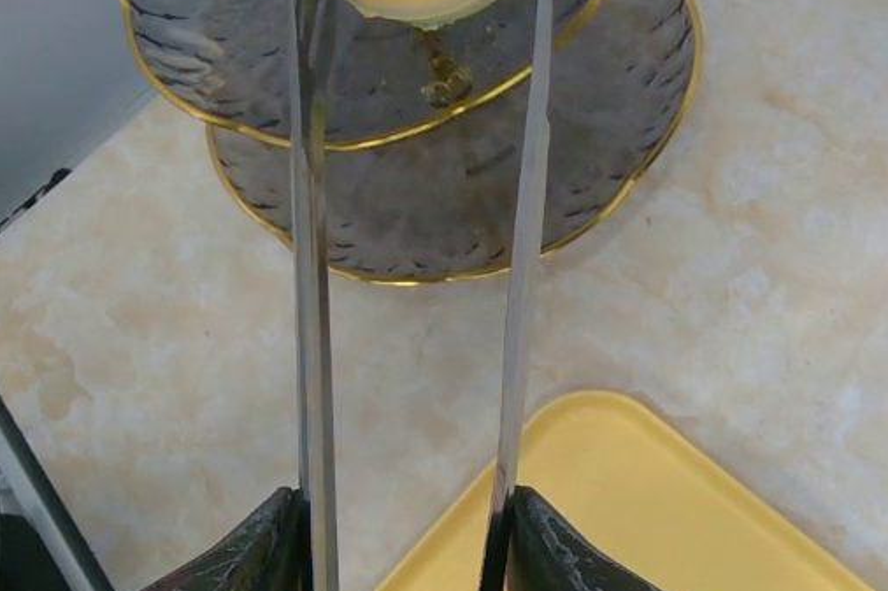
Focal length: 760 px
If I wanted my jaws lined up with the yellow plastic tray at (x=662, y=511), how far would I slide sideways?
(1) right by 102 mm
(2) left by 102 mm
1
How far ahead of the fingertips, along the approach axis, is the yellow plastic tray?
(1) 48 mm
(2) 88 mm
(3) 301 mm
(4) 163 mm
2
